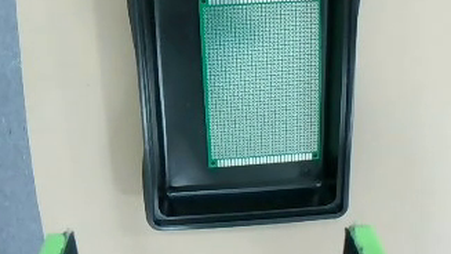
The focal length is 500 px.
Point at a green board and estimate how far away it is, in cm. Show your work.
Pixel: (261, 37)
Endpoints: (203, 81), (320, 76)
Span in the image = √((320 - 203)² + (81 - 76)²) = 117 px
Actual span ≈ 7.9 cm
Depth = focal length · actual span / span in the image = 500 · 7.9 / 117 = 33.8 cm
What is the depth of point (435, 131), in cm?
35.4
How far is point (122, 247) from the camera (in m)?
0.362
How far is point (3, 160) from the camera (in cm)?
126.1
